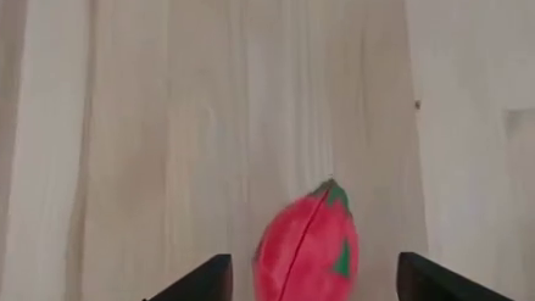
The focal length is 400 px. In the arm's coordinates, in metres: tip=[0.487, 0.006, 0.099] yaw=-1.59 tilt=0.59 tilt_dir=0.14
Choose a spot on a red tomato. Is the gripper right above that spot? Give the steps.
Red tomato: pixel (306, 266)
Going straight down, the gripper lands at: (316, 276)
Gap right in the picture ≈ -0.003 m
Gap up in the picture ≈ 0.005 m
Picture right, in the arm's axes = (cos(yaw), sin(yaw)) = (cos(-1.59), sin(-1.59)) = (-0.019, -1.000)
Picture up, in the arm's axes = (-sin(yaw), cos(yaw)) = (1.000, -0.019)
Move = gap right × picture right + gap up × picture up = -0.003 × (-0.019, -1.000) + 0.005 × (1.000, -0.019) = (0.005, 0.003) m
Goal = tip + move = (0.487, 0.006) + (0.005, 0.003) = (0.492, 0.009) m
Distance to move = √(0.005² + 0.003²) = 0.006 m
Lined up (within 0.02 m)? 0.006 < 0.02, so yes
